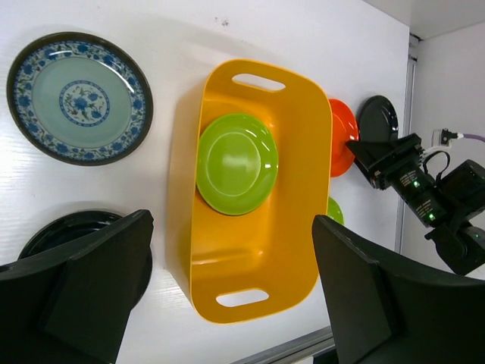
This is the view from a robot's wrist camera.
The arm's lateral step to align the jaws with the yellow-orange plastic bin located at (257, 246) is 3.1 cm right.
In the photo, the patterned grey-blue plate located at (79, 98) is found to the left of the gripper.
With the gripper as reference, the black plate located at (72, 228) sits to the left.
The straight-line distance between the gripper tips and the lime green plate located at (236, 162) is 30.3 cm.
